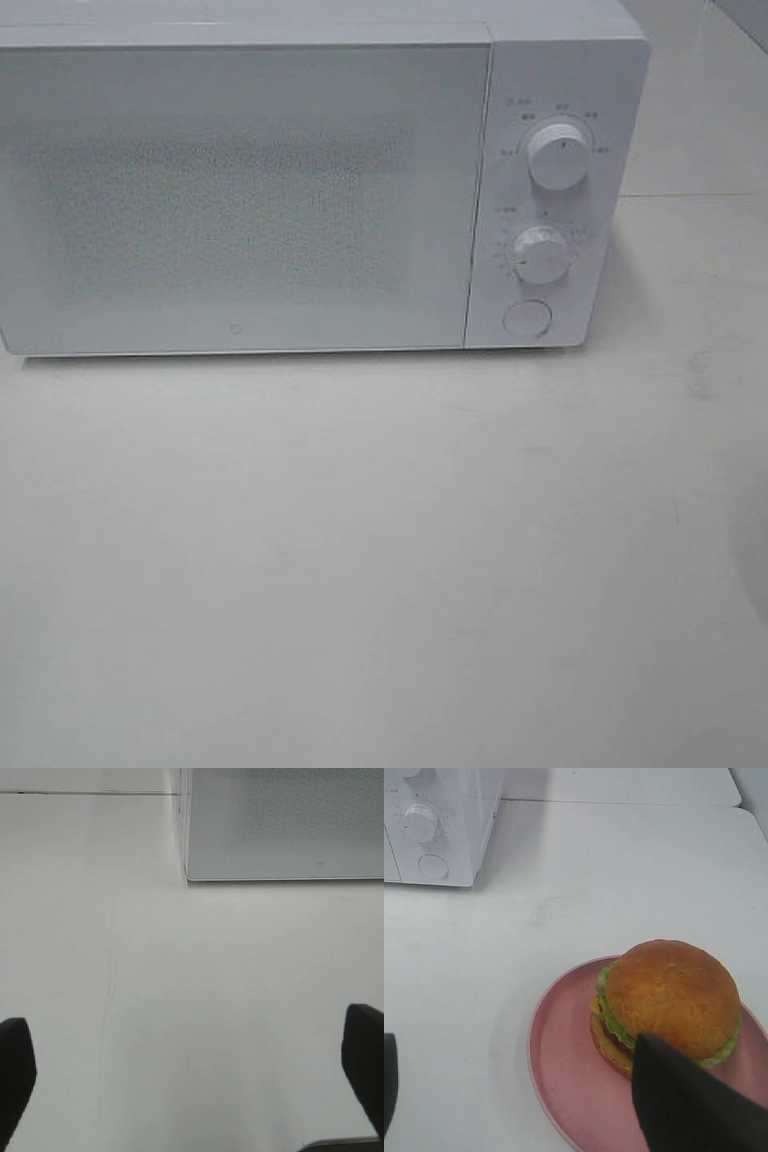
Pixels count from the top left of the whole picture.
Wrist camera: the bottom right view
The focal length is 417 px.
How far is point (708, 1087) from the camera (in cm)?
9.0
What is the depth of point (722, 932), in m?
0.480
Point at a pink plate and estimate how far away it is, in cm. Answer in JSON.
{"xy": [567, 1079], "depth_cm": 36.3}
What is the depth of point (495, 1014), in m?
0.415
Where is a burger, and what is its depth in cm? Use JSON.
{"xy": [667, 998], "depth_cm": 29.6}
